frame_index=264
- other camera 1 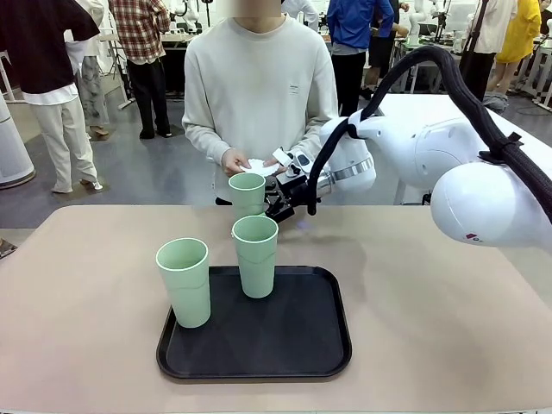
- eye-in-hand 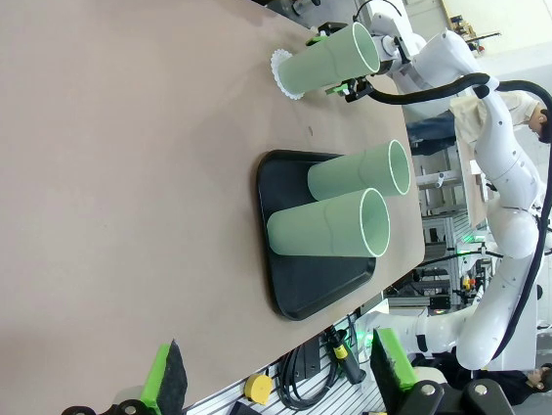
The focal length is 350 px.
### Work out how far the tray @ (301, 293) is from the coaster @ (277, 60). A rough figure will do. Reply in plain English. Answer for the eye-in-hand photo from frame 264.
Taking depth into account, the tray @ (301, 293) and the coaster @ (277, 60) are 40 cm apart.

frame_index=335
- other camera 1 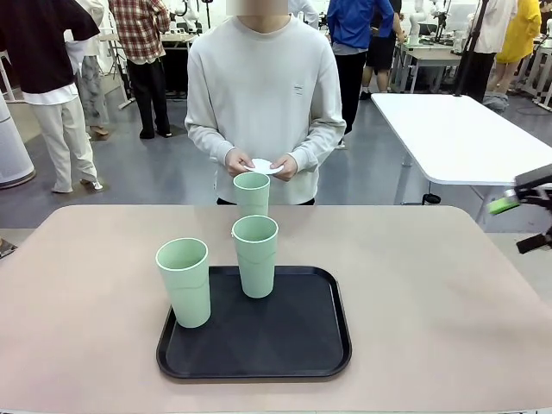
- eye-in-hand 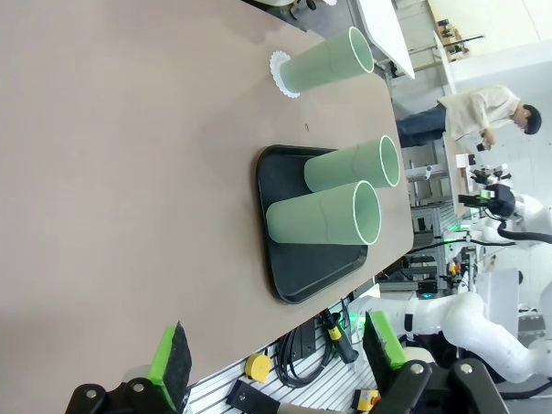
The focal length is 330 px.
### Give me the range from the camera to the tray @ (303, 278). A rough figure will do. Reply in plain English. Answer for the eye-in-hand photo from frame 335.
The tray @ (303, 278) is at a depth of 57 cm.

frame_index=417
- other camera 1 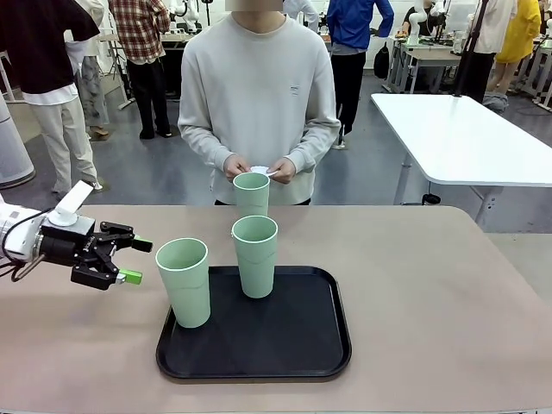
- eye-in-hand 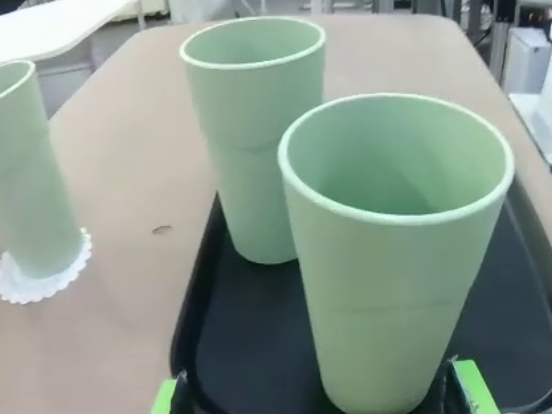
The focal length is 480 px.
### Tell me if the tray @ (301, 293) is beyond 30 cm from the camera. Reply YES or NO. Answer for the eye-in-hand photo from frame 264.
YES.

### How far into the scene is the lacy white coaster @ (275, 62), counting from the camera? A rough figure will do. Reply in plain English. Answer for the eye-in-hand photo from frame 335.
The distance from the camera to the lacy white coaster @ (275, 62) is 58 cm.

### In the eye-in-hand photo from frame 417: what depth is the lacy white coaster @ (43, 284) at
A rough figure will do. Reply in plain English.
The lacy white coaster @ (43, 284) lies at roughly 36 cm from the camera.

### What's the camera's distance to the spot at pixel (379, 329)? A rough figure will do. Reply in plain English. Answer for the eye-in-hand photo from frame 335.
Along the camera's viewing axis, the spot at pixel (379, 329) is 12 cm out.

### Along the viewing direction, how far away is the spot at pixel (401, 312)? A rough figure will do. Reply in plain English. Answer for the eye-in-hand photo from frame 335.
The spot at pixel (401, 312) has a depth from the camera of 92 cm.

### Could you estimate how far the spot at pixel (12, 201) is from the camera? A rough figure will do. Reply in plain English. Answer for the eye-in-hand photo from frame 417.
In camera coordinates, the spot at pixel (12, 201) has a depth of 31 cm.

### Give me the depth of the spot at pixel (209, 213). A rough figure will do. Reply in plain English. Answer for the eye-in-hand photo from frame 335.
Seen from the camera, the spot at pixel (209, 213) lies at a depth of 43 cm.

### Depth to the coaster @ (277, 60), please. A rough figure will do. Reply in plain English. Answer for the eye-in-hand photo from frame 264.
The depth of the coaster @ (277, 60) is 59 cm.

